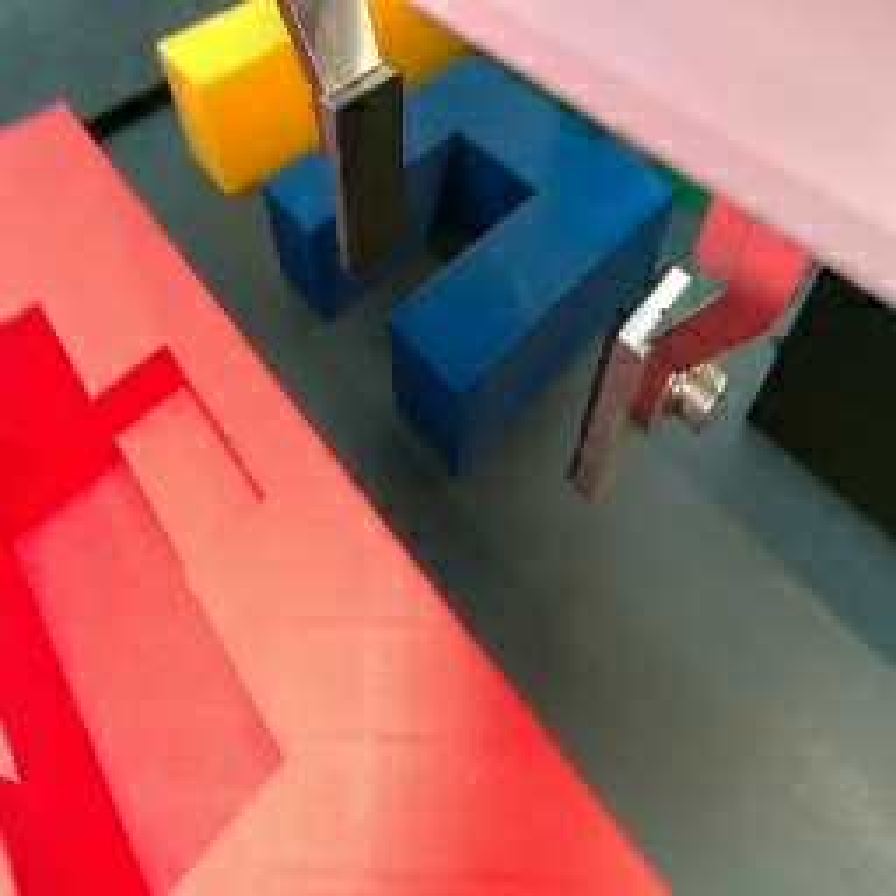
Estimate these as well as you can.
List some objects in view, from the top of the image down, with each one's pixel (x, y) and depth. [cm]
- yellow block: [243, 96]; 21.7 cm
- blue U-shaped block: [561, 225]; 17.2 cm
- black block: [827, 397]; 14.9 cm

